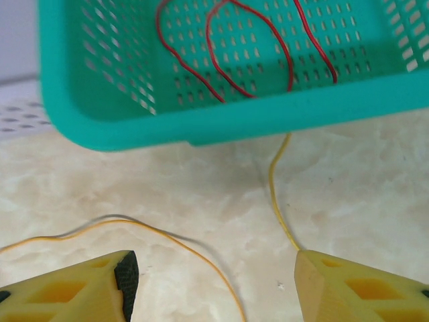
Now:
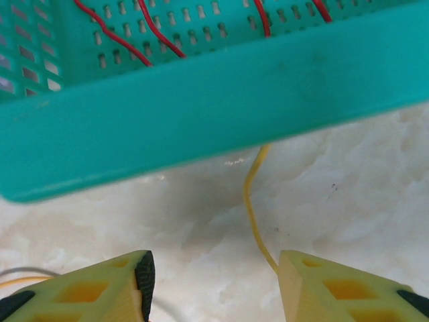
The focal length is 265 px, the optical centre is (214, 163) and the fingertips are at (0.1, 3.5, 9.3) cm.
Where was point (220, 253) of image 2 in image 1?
[248, 217]
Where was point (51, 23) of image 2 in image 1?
[148, 56]
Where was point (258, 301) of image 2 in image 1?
[272, 251]
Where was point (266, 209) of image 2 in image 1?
[282, 191]
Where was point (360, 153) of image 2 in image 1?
[350, 158]
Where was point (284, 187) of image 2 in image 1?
[295, 176]
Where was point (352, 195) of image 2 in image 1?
[342, 186]
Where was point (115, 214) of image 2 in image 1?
[178, 185]
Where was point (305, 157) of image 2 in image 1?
[311, 158]
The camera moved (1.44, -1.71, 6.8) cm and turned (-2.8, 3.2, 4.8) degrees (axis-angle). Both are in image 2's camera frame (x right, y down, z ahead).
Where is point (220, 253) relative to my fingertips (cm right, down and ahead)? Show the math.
Match in image 1: (248, 217)
Lens distortion: small
Without the rotation = (248, 217) rotated by (2.8, -3.2, -4.8) degrees = (237, 201)
Parallax in y = 201 − 253 = -52 px
Pixels from centre = 201 − 163 = 38 px
Depth = (focal length × move down − pixels from centre × move ahead) / parallax = (265 × (-1.71) − 38 × 6.8) / (-52) = (-453.15 − 258.4) / (-52) = -711.55 / (-52) = 13.7 cm
Right of the camera = (x − centre x) × depth / focal length = (220 − 214) × 13.7 / 265 = 0.3 cm
Down from the camera = (y − centre y) × depth / focal length = (253 − 163) × 13.7 / 265 = 4.7 cm
From the fingertips = (right, down, depth) − fingertips = (0.3, 4.7, 13.7) − (0.1, 3.5, 9.3) = (0.2, 1.2, 4.4) cm
Between the fingers? no
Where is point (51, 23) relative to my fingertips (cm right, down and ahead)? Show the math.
Match in image 1: (148, 56)
Lens distortion: small
Without the rotation = (148, 56) rotated by (2.8, -3.2, -4.8) degrees = (121, 45)
Parallax in x = 121 − 51 = 70 px
Pixels from centre = 121 − 214 = -93 px
Depth = (focal length × move right − pixels from centre × move ahead) / parallax = (265 × 1.44 − (-93) × 6.8) / 70 = (381.6 − (-632.4)) / 70 = 1014 / 70 = 14.5 cm
Right of the camera ≈ -9.1 cm
Down from the camera ≈ -7.8 cm
From the fingertips = (right, down, depth) − fingertips = (-9.1, -7.8, 14.5) − (0.1, 3.5, 9.3) = (-9.2, -11.3, 5.2) cm
Between the fingers? no
